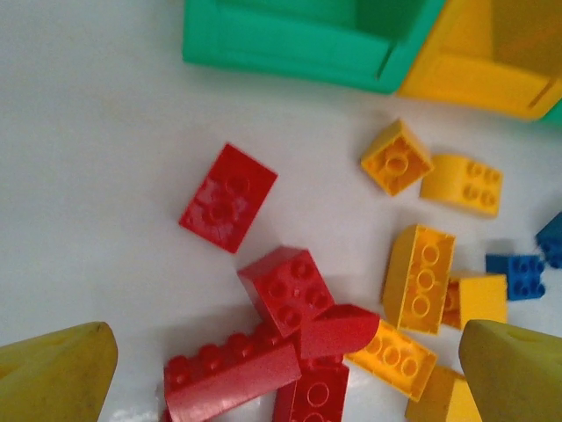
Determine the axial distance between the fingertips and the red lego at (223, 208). Looks like 0.086 metres.
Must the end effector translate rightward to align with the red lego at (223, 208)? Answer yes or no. No.
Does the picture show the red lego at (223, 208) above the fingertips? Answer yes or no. Yes.
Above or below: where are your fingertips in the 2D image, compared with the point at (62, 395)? In the 2D image, the fingertips are above the point at (62, 395).
